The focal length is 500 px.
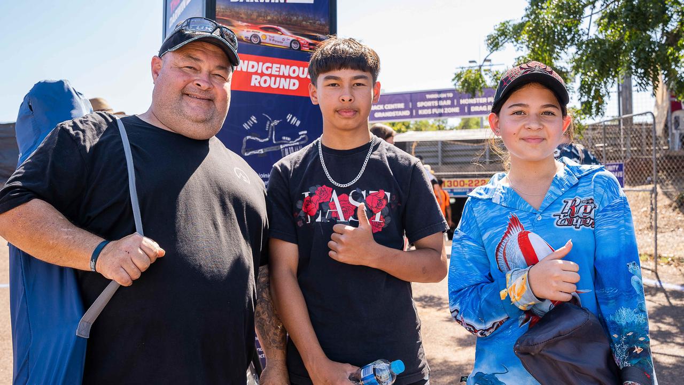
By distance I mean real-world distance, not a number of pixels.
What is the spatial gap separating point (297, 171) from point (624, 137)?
13469mm

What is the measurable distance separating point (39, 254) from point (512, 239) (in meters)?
1.69

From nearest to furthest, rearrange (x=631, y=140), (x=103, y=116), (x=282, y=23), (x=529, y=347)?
1. (x=529, y=347)
2. (x=103, y=116)
3. (x=282, y=23)
4. (x=631, y=140)

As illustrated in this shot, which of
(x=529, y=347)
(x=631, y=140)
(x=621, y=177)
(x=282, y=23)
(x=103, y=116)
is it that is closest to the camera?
(x=529, y=347)

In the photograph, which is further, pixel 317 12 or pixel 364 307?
pixel 317 12

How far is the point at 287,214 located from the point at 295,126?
1.67 m

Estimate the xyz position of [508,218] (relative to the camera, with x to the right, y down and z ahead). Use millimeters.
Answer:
(650, 101, 1949)

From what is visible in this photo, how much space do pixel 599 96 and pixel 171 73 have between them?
21.7 ft

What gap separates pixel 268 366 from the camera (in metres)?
2.26

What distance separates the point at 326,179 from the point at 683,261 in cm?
864

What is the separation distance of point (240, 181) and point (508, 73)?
1.22m

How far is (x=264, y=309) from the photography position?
2365mm

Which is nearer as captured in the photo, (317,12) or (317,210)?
(317,210)

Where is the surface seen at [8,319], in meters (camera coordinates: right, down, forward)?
(-4.20, 1.60, 6.31)

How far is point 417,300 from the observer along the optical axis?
291 inches

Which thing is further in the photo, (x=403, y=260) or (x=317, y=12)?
(x=317, y=12)

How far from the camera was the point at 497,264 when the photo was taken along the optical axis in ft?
6.46

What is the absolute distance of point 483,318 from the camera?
1.91 m

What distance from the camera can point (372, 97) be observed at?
2.40 metres

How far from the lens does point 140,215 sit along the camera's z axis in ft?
6.06

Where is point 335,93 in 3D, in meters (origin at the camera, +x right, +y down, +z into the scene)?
(-0.03, -0.45, 2.31)

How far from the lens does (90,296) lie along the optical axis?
182cm

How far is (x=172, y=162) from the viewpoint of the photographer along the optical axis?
198cm
